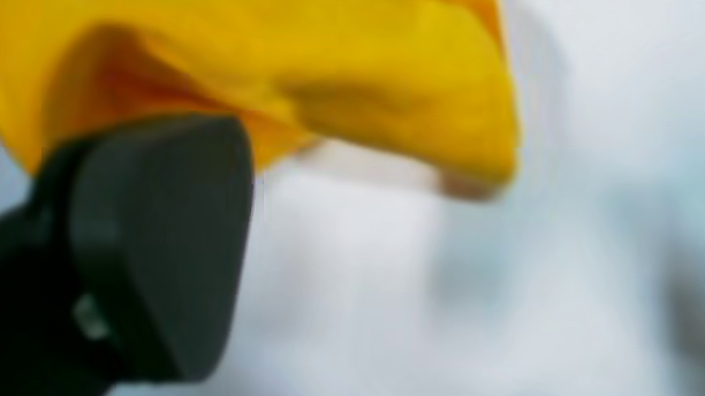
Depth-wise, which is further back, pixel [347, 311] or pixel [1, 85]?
pixel [347, 311]
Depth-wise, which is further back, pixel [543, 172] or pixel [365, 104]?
pixel [543, 172]
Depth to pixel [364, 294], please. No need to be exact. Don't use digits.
twenty-two centimetres
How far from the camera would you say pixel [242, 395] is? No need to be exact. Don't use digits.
twenty-five centimetres
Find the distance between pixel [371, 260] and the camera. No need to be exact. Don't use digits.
twenty-two centimetres
